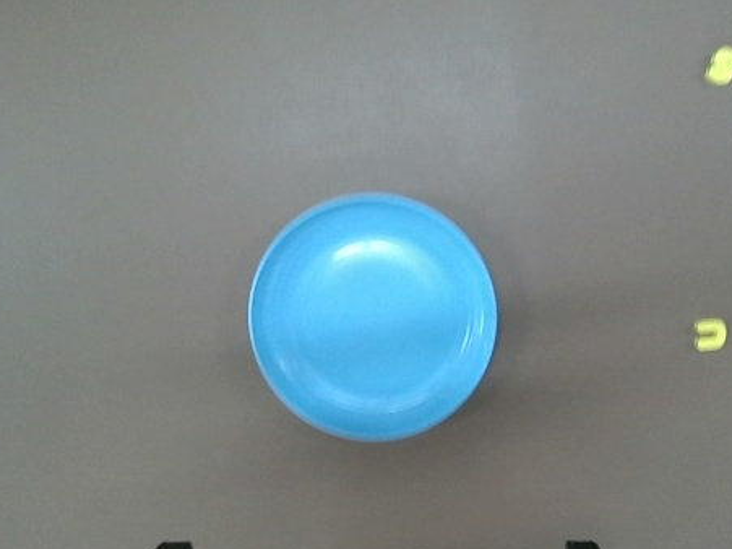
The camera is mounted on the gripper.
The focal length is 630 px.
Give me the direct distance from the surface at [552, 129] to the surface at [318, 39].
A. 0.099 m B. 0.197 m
B. 0.197 m

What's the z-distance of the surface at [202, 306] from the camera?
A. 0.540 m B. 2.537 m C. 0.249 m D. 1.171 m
A. 0.540 m

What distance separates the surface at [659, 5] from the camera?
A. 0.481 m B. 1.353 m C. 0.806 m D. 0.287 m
A. 0.481 m

